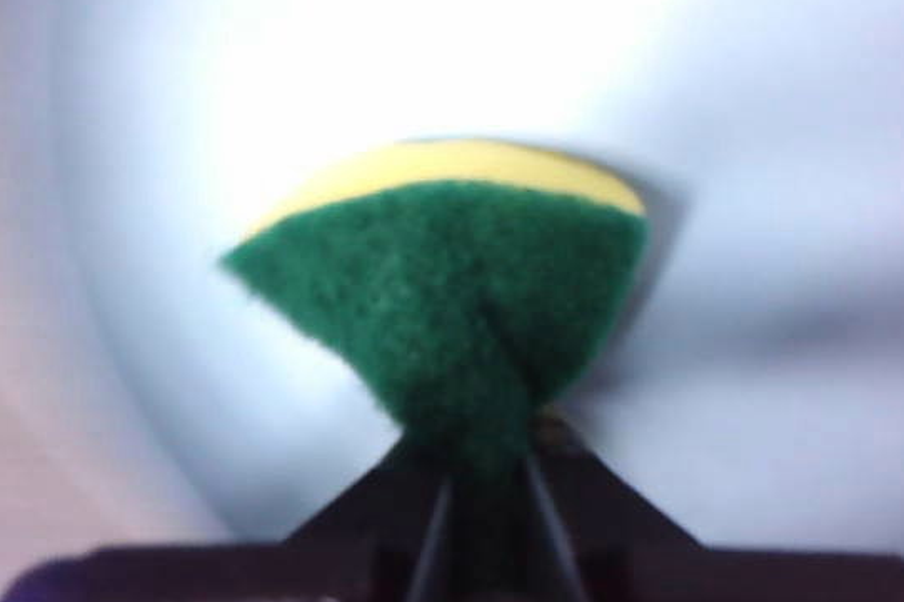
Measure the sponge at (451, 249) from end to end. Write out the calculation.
Real size: about 5.4 cm
Endpoints: (355, 159), (581, 371)
Apparent size = sqrt((581 - 355)^2 + (371 - 159)^2) = 310 px
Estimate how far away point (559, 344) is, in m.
0.125
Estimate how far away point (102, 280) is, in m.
0.142
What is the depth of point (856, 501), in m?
0.154
